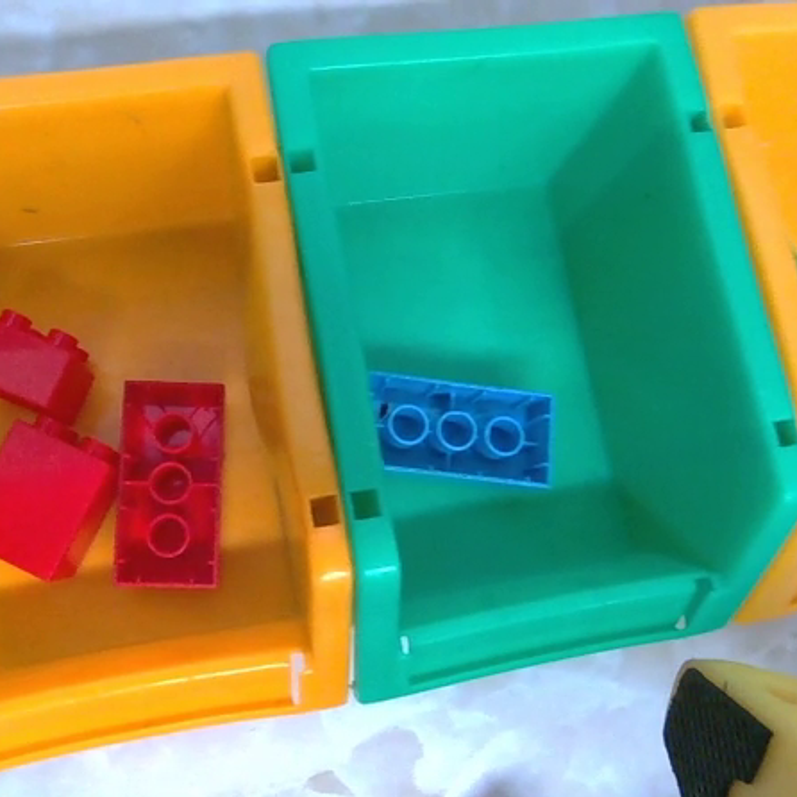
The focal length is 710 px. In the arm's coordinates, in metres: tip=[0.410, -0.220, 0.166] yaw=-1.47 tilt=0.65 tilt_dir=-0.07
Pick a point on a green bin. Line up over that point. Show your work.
Green bin: at (470, 54)
Going straight down, the gripper lands at: (264, 619)
Gap right in the image ~ 0.049 m
Gap up in the image ~ 0.154 m
Image right, in the arm's axes = (cos(yaw), sin(yaw)) = (cos(-1.47), sin(-1.47)) = (0.101, -0.995)
Image up, in the arm's axes = (-sin(yaw), cos(yaw)) = (0.995, 0.101)
Move = gap right * image right + gap up * image up = 0.049 * (0.101, -0.995) + 0.154 * (0.995, 0.101) = (0.158, -0.033) m
New position = tip + move = (0.410, -0.220) + (0.158, -0.033) = (0.568, -0.253) m
Distance to move = sqrt(0.158**2 + (-0.033)**2) = 0.161 m
Lined up before the move (within 0.02 m)? 0.161 >= 0.02, so no
